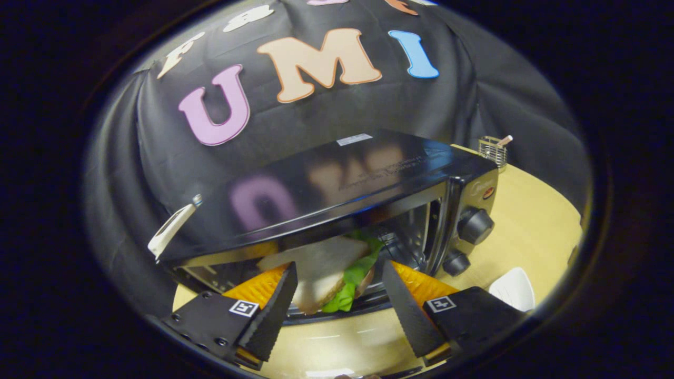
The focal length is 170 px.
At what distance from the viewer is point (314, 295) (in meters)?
0.145

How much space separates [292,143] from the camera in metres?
0.531

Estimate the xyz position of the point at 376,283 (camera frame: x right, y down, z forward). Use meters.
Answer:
(0.041, 0.118, 0.177)

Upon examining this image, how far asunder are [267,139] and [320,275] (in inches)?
20.41

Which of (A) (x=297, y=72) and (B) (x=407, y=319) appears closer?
(B) (x=407, y=319)

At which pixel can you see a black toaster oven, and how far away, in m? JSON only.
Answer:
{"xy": [337, 179], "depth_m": 0.126}

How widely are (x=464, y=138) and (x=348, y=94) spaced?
0.575 meters

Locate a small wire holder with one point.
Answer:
(492, 150)

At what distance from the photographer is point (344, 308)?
14.7cm

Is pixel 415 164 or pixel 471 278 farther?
pixel 471 278

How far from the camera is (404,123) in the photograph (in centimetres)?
54.9

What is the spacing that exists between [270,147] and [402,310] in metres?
0.587

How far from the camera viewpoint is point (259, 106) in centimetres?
43.5

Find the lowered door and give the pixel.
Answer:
(342,344)

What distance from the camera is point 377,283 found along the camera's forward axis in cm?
17.6

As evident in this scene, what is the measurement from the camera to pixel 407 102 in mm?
505

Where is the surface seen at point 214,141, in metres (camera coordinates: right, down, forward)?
(-0.453, -0.227, 0.465)

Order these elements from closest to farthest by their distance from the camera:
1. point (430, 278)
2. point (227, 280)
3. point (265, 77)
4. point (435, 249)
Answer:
point (430, 278) < point (435, 249) < point (227, 280) < point (265, 77)

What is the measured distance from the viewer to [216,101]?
1.267ft

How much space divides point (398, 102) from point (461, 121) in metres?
0.345

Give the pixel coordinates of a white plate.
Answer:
(513, 289)

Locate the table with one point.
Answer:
[526, 226]
